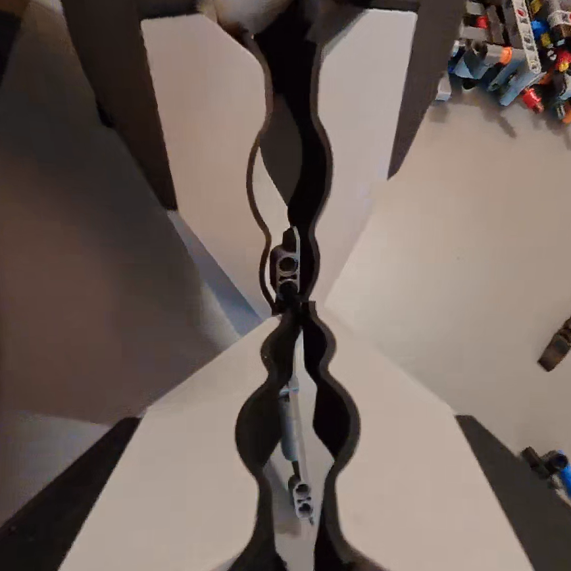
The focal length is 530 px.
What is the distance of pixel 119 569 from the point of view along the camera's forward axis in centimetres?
6.3

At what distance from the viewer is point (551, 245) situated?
0.283 metres

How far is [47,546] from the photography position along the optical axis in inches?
2.64

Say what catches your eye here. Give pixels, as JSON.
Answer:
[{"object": "grey rod", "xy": [291, 422]}]

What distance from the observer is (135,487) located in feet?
0.250

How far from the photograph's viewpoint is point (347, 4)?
0.449 feet

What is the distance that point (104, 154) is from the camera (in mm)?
233

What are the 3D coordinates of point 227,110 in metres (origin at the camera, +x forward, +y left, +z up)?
(0.130, 0.013, 0.038)

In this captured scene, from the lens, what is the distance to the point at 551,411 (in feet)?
0.809

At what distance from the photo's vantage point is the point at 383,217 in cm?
26.0
